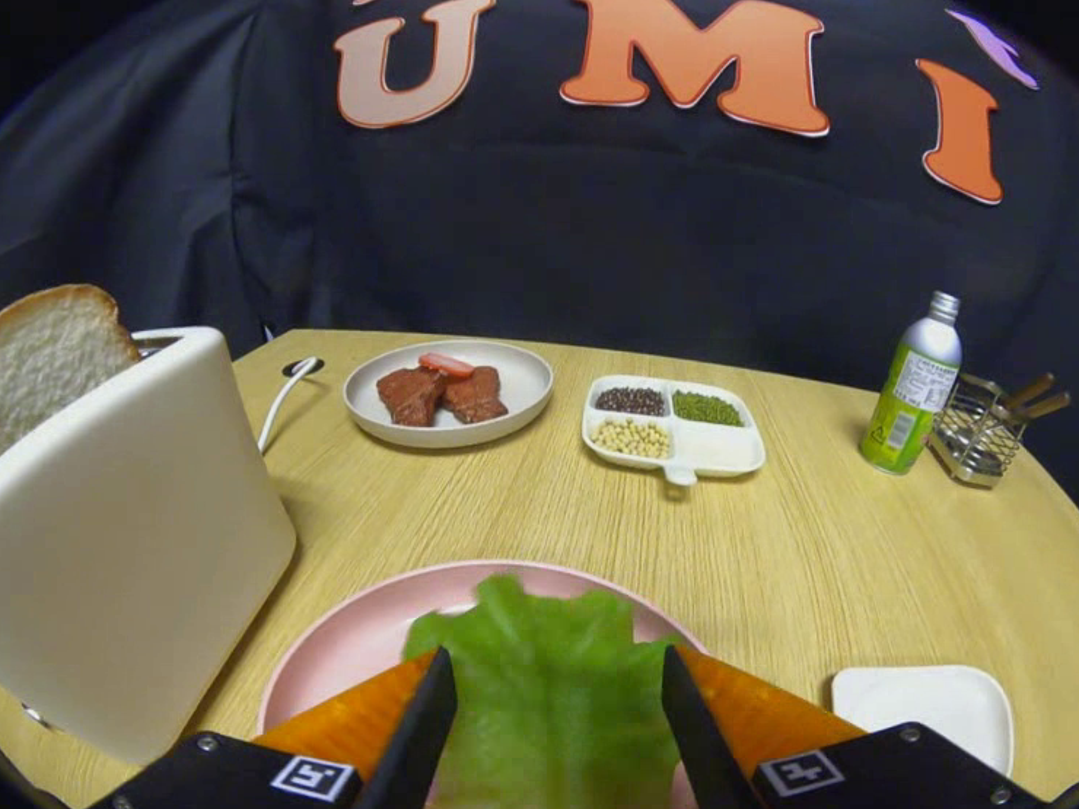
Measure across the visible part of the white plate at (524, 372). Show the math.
Actual size ~ 21.6 cm
Edge pixels: (349, 410), (553, 376)
Size in pixels = sqrt((553 - 349)**2 + (410 - 376)**2) = 207 px
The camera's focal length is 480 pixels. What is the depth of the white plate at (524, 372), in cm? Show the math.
Depth = focal length * actual size / size in pixels = 480 * 21.6 / 207 = 50.1 cm
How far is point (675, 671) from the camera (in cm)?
13.0
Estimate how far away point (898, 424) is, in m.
0.38
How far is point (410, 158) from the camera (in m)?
0.62
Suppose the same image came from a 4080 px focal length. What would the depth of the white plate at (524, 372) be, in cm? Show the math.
Depth = focal length * actual size / size in pixels = 4080 * 21.6 / 207 = 425.7 cm
